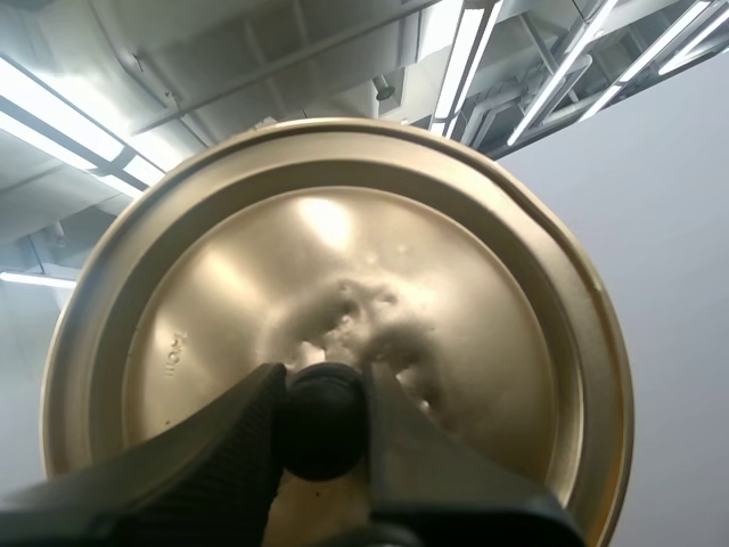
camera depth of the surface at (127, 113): 2.17 m
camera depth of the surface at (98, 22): 1.75 m
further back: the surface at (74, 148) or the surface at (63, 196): the surface at (63, 196)
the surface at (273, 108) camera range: 2.60 m
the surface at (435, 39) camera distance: 2.68 m
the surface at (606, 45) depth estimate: 3.80 m
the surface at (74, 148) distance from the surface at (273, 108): 1.08 m
